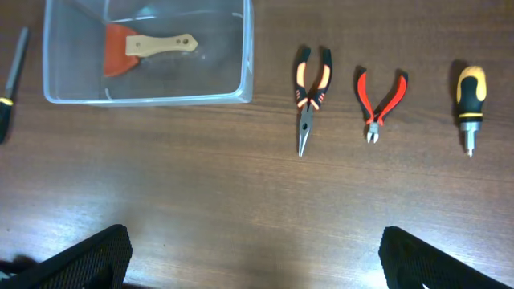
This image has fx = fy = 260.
How far into the scene is the table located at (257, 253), counting from the camera in cm? Leave out the unit. 41.7
How long would the stubby yellow-and-black screwdriver be if I held it up to a ruler in cm? Leave out the unit. 12.4
